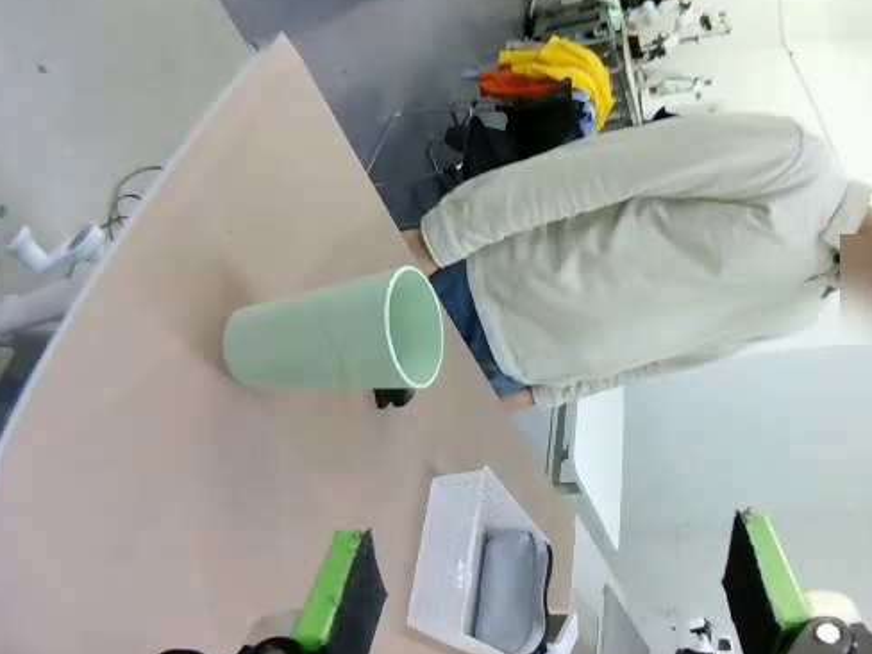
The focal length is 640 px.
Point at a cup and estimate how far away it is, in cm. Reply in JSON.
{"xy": [335, 331], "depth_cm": 43.0}
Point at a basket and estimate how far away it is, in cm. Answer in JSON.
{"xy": [454, 560], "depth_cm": 72.8}
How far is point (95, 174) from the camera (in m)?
1.196
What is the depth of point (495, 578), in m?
0.856
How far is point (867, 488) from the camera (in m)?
2.946
